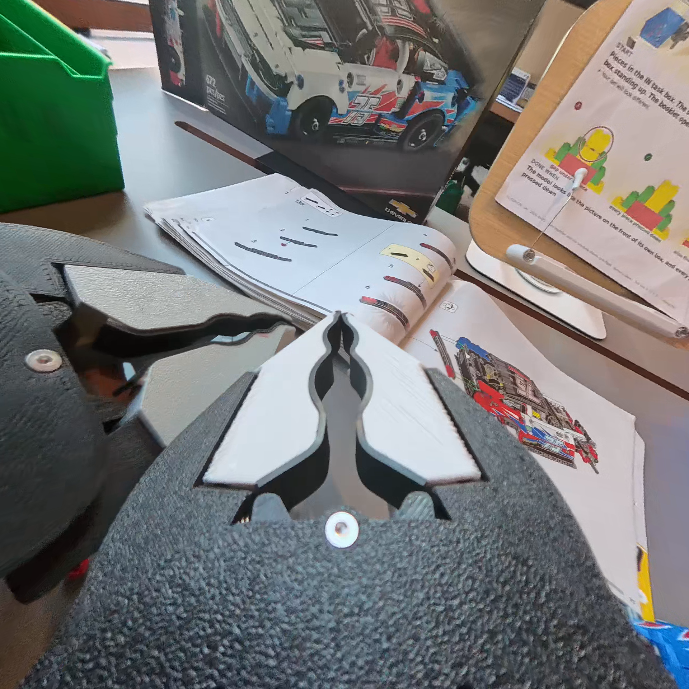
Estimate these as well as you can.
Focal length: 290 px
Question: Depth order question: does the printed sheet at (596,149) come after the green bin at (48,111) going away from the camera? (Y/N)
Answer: Y.

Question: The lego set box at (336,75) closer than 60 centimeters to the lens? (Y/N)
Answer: Y.

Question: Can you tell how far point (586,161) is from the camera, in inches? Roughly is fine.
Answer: 11

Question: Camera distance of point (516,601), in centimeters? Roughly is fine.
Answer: 4

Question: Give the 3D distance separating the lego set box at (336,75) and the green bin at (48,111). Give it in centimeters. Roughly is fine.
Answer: 29

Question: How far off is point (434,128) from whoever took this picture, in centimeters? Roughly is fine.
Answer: 33

